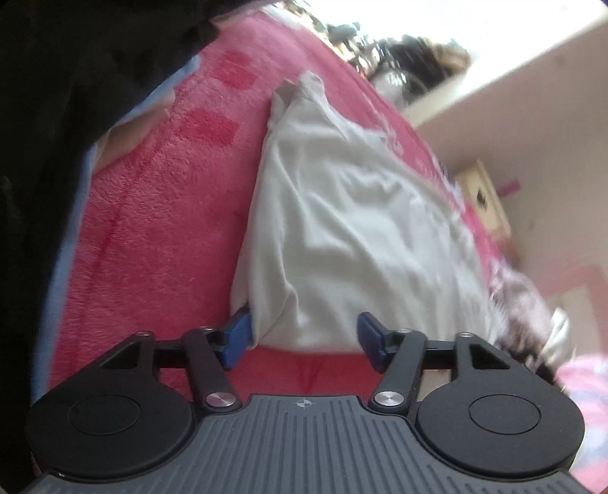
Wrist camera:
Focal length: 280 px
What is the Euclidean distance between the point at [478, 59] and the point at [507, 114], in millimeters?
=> 399 millimeters.
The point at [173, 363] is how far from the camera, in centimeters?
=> 8.4 centimeters.
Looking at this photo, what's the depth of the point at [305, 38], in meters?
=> 0.381 meters.
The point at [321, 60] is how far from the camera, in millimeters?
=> 380 millimeters.
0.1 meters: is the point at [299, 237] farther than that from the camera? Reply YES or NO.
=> YES.
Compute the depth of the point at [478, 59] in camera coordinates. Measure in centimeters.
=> 124.7 centimeters.
